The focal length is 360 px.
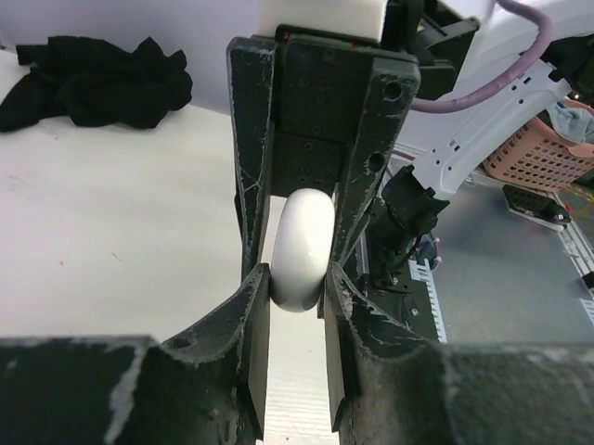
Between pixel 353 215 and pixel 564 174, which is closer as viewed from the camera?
pixel 353 215

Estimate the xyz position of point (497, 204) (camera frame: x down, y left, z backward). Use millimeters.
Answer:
(-40, -446, -826)

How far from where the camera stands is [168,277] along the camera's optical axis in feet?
1.510

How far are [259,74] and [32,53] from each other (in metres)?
0.622

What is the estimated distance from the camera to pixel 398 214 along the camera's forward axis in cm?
52.8

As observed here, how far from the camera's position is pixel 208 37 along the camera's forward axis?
660 millimetres

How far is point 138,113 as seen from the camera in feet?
1.907

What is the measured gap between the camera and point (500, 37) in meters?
0.288

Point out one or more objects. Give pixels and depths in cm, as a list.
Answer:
- white charging case (302,232): 12.5 cm

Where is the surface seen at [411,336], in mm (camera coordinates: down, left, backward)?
(24, -23, -76)

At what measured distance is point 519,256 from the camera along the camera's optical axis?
72.7 centimetres

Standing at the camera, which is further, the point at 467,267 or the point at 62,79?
the point at 467,267

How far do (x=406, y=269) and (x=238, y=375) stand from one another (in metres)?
0.563

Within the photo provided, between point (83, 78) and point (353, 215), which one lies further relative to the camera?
point (83, 78)

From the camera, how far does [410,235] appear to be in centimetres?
55.6

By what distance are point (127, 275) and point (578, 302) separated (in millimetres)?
795

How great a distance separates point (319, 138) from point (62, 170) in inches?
18.59

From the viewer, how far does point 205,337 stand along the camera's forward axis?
0.248 feet
